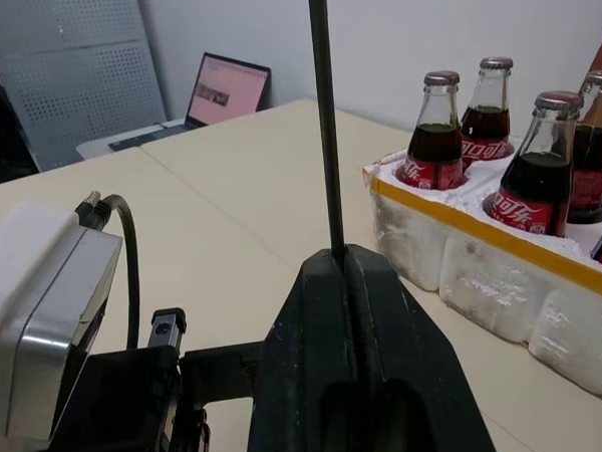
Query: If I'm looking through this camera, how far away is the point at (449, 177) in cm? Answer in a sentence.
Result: That's 35.0 cm.
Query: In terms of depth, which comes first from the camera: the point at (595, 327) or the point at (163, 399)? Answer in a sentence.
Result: It's the point at (163, 399).
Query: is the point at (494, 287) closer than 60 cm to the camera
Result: yes
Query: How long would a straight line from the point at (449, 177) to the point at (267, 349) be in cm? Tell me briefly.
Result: Estimated: 32.3 cm.
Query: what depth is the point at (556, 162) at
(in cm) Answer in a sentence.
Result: That's 27.8 cm.
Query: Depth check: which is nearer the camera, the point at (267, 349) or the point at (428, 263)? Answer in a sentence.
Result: That's the point at (267, 349).
